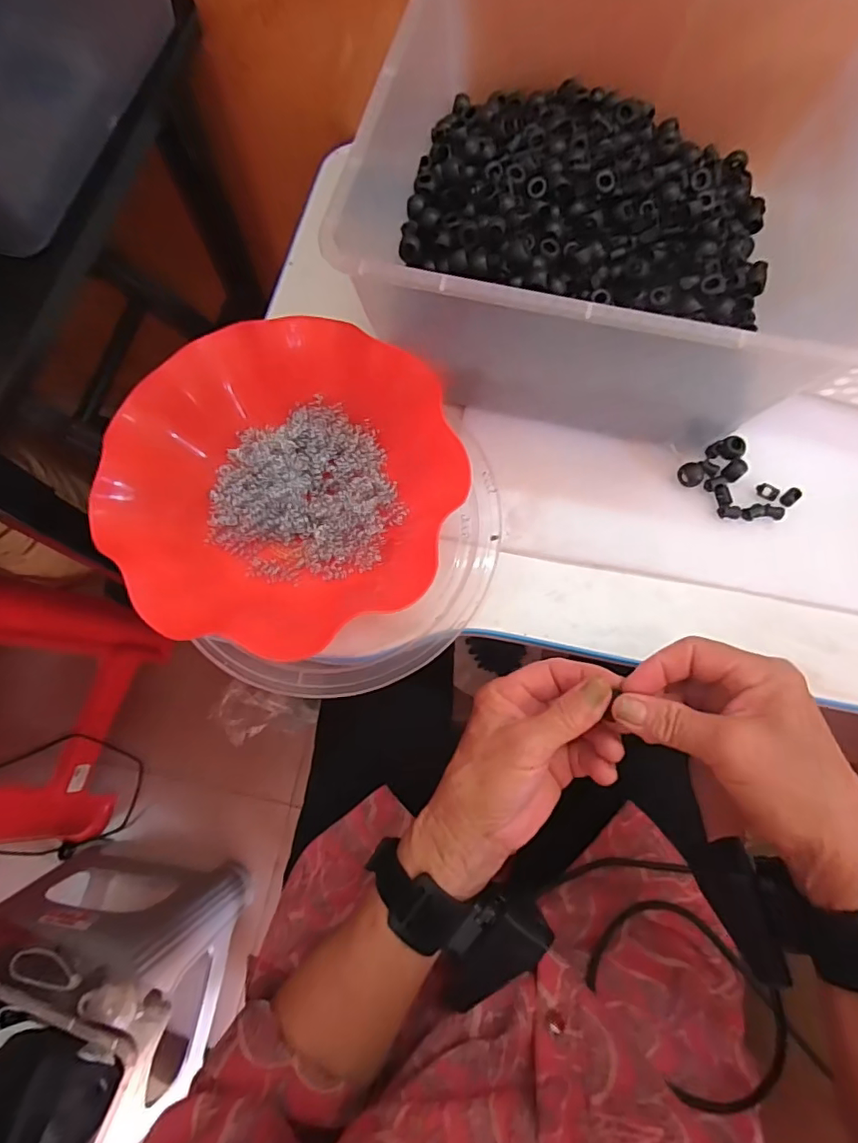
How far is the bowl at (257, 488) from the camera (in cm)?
36.3
